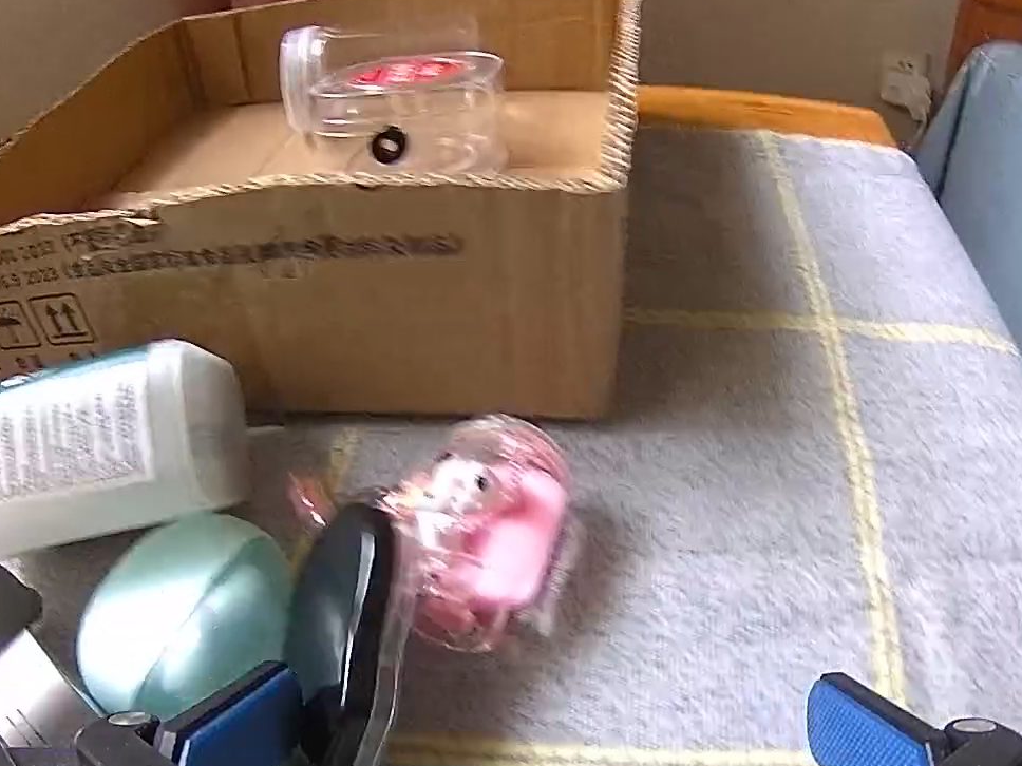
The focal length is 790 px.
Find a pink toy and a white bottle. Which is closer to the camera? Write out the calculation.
Pink toy: at (487, 514), depth: about 17.6 cm
White bottle: at (135, 438), depth: about 15.4 cm
Depths: 15.4 < 17.6
Closer: white bottle
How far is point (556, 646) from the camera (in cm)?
18.0
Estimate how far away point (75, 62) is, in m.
0.453
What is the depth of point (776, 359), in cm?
24.3
